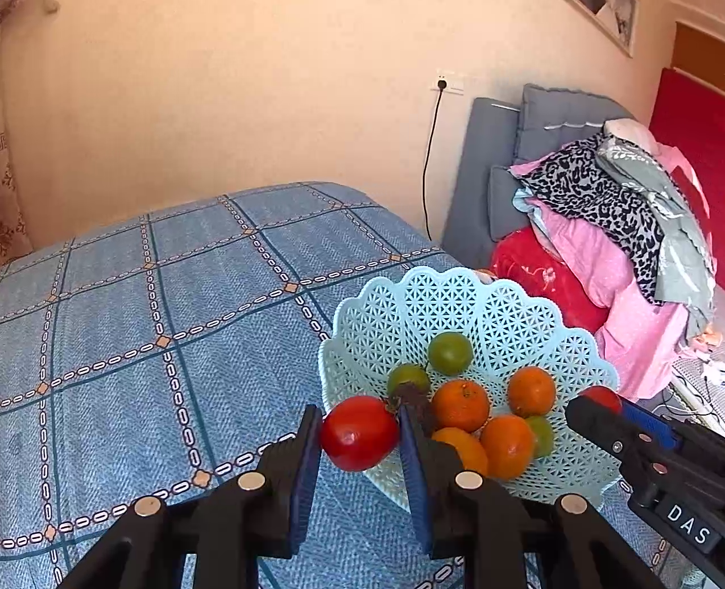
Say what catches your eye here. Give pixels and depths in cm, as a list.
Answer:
- red tomato (359,432): 10.4 cm
- pale blue lattice basket (482,313): 28.6 cm
- bedspread (107,347): 24.2 cm

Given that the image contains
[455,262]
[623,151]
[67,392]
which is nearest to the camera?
[67,392]

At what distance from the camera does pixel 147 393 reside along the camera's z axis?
0.220 m

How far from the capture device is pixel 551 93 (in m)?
1.163

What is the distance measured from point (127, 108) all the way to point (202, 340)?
0.915 m

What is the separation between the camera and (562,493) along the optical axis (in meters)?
0.161

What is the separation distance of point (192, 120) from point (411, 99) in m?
0.788

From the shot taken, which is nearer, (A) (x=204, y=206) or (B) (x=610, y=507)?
(B) (x=610, y=507)

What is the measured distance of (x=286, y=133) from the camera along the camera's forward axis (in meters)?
1.047

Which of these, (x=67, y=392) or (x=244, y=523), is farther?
(x=67, y=392)

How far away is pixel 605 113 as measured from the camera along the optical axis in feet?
4.633

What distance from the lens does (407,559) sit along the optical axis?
0.154 metres

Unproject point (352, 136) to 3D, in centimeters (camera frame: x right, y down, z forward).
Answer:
(-3.3, -56.8, 116.8)

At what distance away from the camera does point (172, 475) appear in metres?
0.176

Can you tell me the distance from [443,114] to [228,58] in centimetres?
86.4

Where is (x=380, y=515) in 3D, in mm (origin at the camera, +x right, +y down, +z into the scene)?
(11, 128, 175)

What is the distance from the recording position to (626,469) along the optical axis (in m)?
0.101

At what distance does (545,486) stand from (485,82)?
157.8 centimetres
